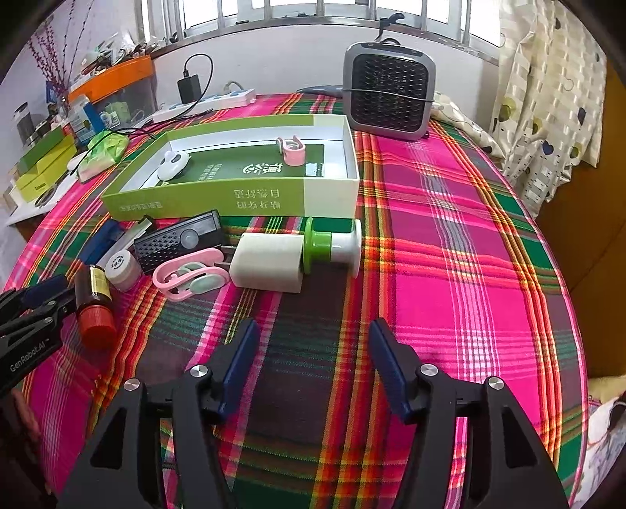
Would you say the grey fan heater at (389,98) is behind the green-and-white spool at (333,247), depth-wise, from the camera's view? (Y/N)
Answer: Y.
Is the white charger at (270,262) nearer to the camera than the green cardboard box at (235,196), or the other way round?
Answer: The white charger.
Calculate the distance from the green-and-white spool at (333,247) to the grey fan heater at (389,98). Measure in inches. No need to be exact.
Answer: Roughly 9 in.
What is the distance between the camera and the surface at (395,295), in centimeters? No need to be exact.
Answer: Roughly 14 cm.
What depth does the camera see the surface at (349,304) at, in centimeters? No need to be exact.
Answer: Roughly 13 cm.
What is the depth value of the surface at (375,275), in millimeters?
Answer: Roughly 146 mm.
